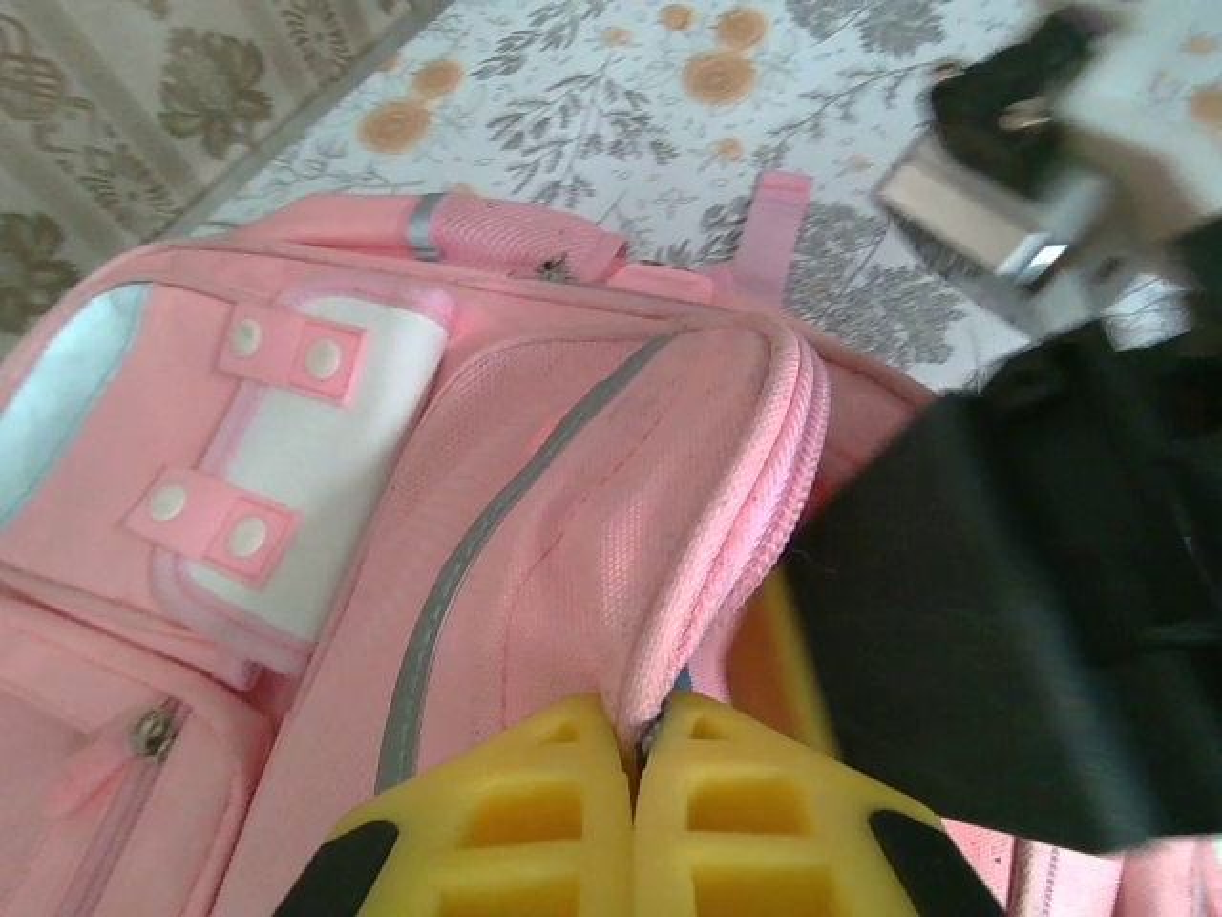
If someone looks at a mirrored copy of this photo, which side, left or right, should they search for the pink buckle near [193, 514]?
Right.

If the pink buckle is the target, which direction of camera turn would worsen the aim, right or left?
Right.

